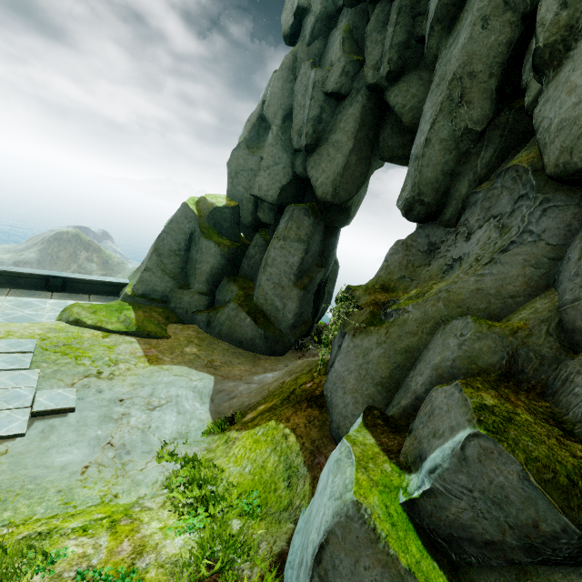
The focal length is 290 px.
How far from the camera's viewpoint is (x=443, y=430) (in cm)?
293

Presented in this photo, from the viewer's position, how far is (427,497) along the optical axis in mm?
2646

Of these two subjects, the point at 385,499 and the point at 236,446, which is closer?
the point at 385,499

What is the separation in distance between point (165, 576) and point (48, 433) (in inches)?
178

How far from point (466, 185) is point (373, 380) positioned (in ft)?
16.1

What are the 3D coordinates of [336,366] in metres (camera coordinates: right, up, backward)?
(0.99, -1.64, -6.27)

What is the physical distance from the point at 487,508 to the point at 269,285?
1139cm

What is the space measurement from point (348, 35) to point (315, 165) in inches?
185

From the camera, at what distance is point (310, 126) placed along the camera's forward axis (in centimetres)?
1181

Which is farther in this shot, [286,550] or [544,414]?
[286,550]

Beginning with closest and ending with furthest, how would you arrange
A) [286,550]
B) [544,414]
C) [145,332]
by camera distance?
[544,414]
[286,550]
[145,332]

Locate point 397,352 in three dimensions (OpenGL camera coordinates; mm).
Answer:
(1896, -1089, -5164)

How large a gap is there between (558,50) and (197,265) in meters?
13.3

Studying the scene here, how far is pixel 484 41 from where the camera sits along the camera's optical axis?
5.83 metres

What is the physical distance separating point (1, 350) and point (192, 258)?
316 inches

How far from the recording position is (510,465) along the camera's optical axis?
219 centimetres

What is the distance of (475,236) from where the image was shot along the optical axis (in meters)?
5.98

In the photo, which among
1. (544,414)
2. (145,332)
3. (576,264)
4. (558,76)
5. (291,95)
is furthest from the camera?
(291,95)

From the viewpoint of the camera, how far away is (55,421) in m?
6.61

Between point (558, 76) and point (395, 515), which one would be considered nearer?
point (395, 515)

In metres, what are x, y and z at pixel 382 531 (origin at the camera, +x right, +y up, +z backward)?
(0.77, -2.02, -2.45)

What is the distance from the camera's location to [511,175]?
5391mm

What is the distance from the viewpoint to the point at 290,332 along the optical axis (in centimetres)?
1295
